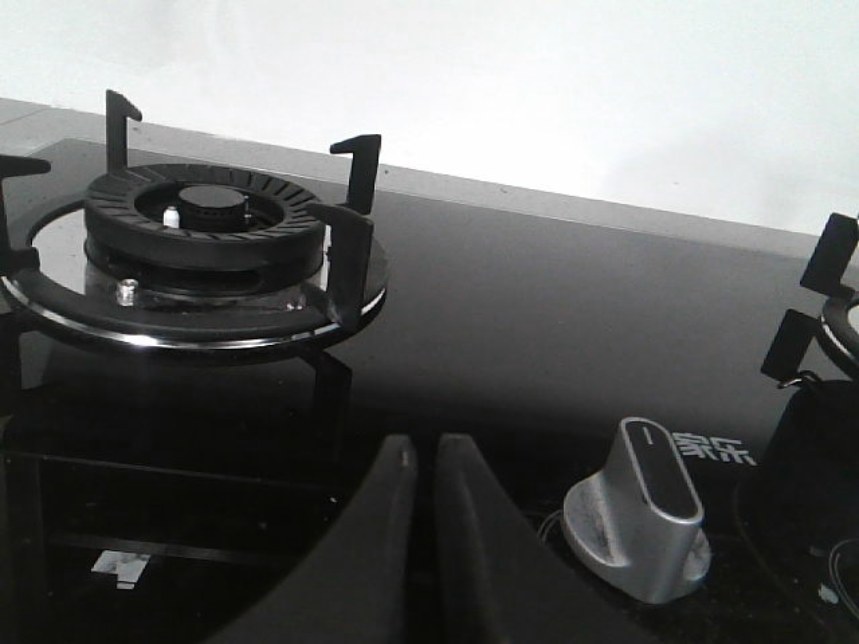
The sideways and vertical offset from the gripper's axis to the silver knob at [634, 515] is 54 millimeters right and 43 millimeters down.
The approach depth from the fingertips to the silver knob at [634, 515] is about 44 millimeters.
